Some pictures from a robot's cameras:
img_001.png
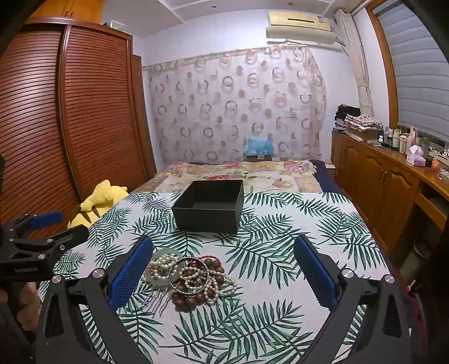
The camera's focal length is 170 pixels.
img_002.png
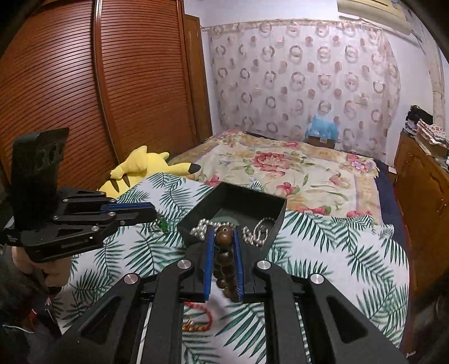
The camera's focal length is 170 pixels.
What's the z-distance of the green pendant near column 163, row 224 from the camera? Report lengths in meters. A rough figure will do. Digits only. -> 0.2
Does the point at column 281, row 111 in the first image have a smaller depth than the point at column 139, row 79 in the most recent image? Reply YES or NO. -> NO
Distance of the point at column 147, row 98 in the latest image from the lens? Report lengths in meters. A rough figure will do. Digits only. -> 0.9
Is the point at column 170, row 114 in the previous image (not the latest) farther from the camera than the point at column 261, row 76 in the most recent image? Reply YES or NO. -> YES
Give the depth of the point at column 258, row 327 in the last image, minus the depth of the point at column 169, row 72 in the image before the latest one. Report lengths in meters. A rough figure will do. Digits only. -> -1.7
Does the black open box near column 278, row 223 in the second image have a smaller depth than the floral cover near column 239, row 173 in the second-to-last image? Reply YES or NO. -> YES
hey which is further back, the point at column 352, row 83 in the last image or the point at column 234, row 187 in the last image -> point at column 352, row 83 in the last image
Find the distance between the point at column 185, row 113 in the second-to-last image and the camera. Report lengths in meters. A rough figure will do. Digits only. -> 2.1
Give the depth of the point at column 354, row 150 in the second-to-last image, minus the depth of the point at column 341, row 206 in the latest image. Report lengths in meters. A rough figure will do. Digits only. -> 0.7
